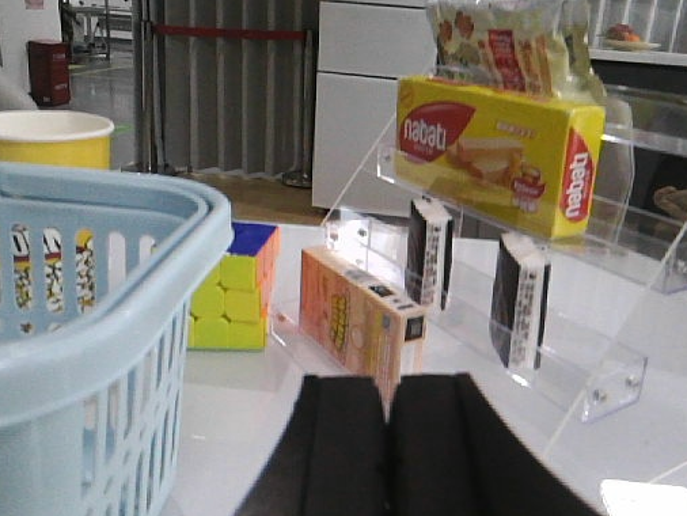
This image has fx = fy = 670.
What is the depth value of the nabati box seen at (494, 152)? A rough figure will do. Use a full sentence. From the viewpoint of this photo, the nabati box seen at (494, 152) is 50 centimetres away.
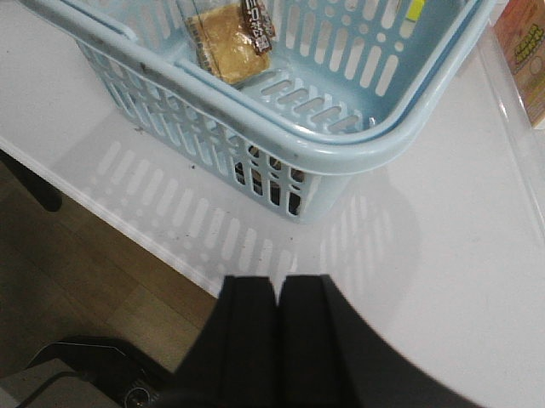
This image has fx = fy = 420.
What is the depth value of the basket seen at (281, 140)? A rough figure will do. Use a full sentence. From the viewpoint of this photo, the basket seen at (281, 140) is 23 centimetres away.
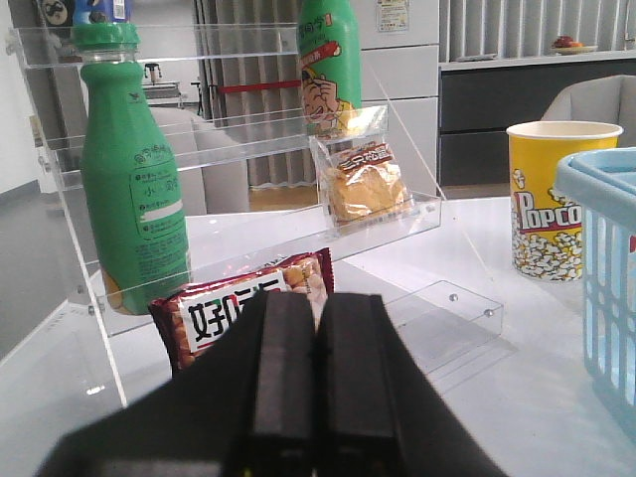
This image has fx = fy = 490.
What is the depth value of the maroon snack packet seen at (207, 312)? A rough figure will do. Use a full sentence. From the viewpoint of this photo, the maroon snack packet seen at (207, 312) is 34 centimetres away.
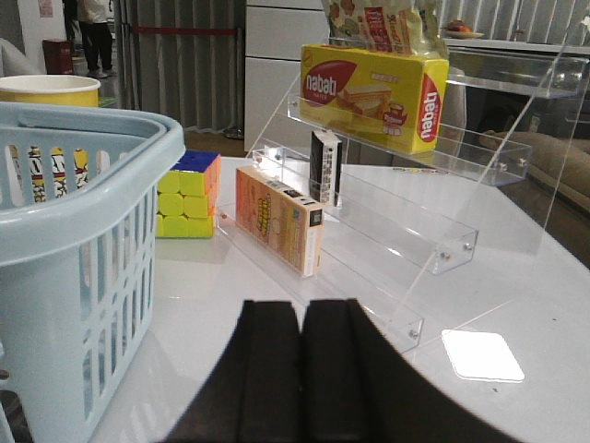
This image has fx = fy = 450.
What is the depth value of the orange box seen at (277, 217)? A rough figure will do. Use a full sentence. From the viewpoint of this photo, the orange box seen at (277, 217) is 51 centimetres away.
